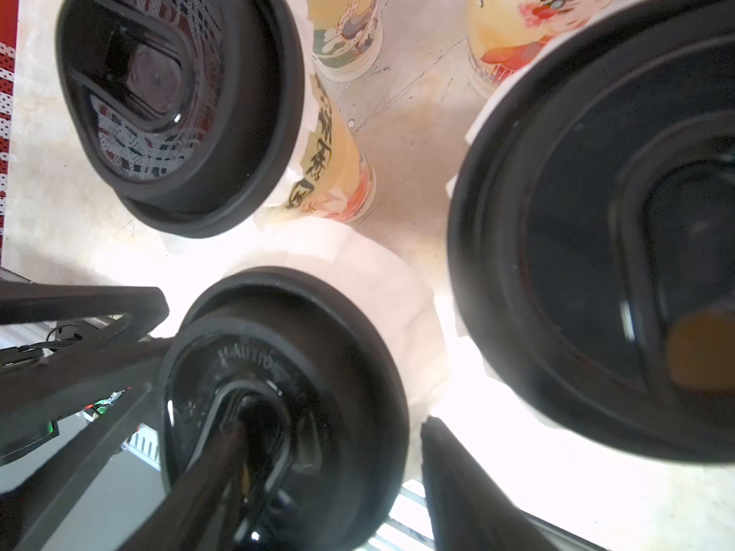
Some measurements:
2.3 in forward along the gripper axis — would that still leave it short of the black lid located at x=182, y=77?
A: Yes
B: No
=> B
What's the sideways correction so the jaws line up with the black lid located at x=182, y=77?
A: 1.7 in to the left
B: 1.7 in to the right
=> A
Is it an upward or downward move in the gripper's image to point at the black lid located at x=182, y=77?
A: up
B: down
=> A
